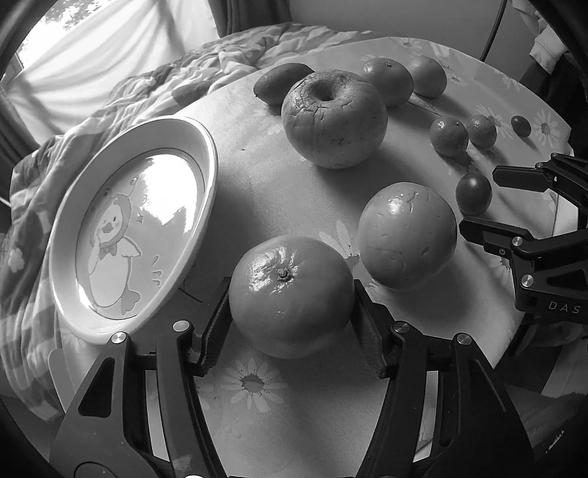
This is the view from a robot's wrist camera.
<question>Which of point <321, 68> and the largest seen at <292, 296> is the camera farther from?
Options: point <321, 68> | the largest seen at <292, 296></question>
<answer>point <321, 68></answer>
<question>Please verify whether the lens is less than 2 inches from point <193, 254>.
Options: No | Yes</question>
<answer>No</answer>
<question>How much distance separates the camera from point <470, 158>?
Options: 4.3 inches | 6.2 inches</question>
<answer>6.2 inches</answer>
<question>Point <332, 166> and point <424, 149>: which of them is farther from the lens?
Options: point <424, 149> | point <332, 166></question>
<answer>point <424, 149></answer>
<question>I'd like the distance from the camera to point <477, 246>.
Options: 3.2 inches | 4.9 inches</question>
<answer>4.9 inches</answer>
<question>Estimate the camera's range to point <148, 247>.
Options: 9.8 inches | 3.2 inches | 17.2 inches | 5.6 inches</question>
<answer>5.6 inches</answer>
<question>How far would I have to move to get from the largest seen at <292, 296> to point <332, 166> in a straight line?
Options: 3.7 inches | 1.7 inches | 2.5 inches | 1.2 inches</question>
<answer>3.7 inches</answer>
